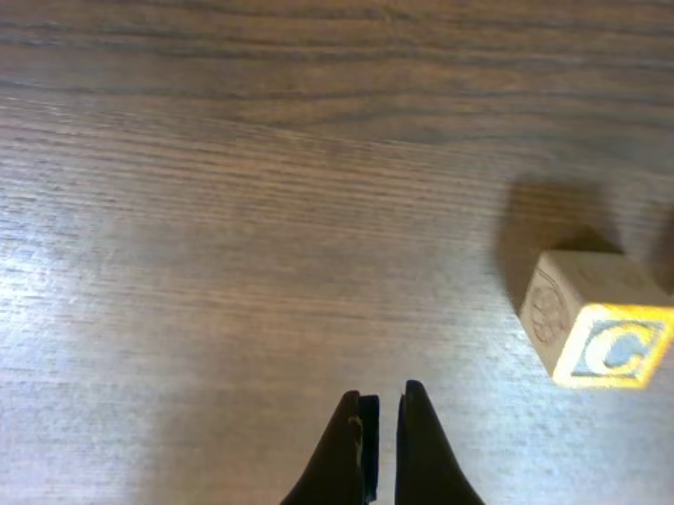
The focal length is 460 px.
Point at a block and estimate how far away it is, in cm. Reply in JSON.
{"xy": [600, 316], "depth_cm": 12.3}
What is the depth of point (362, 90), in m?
0.120
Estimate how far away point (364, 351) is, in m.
0.164
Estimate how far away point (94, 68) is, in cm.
11.3
